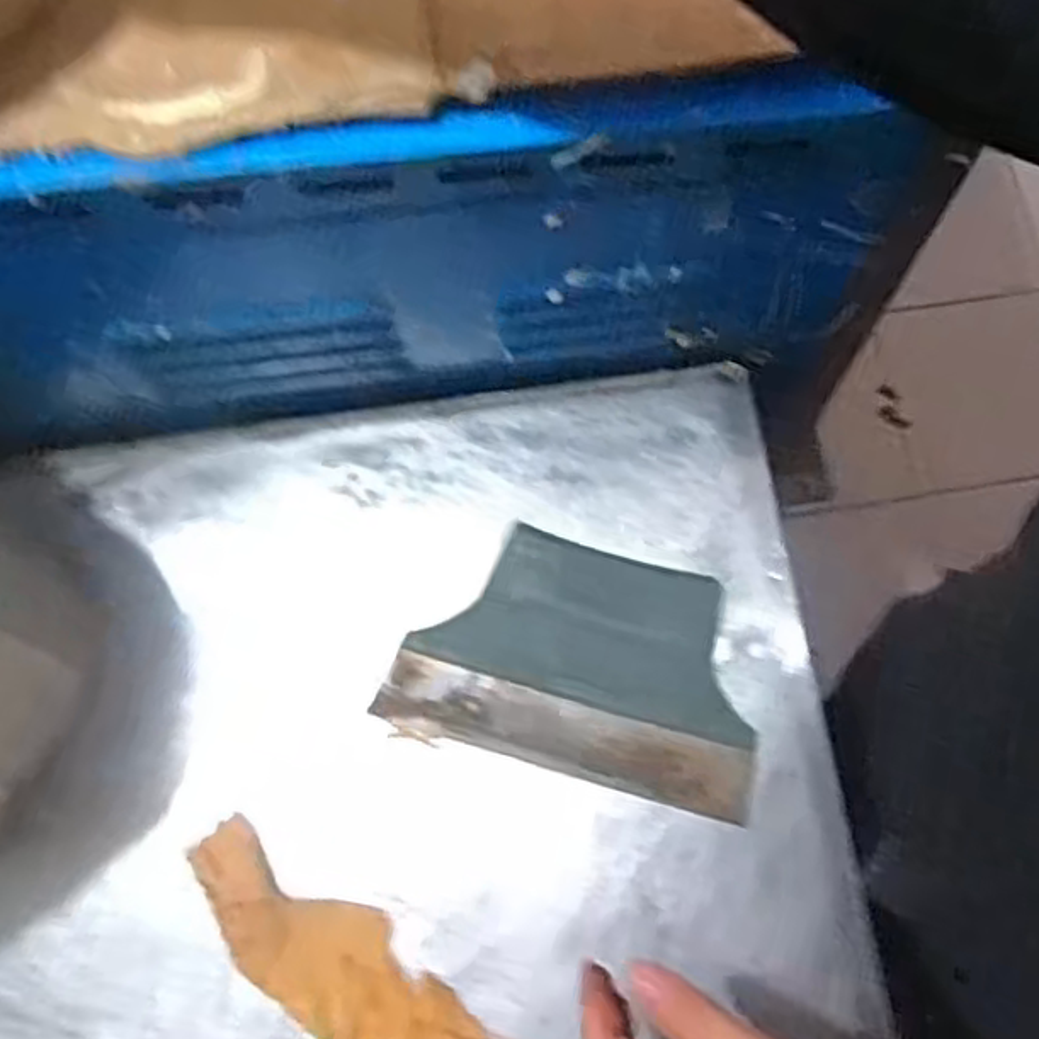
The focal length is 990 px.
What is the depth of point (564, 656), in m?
0.548
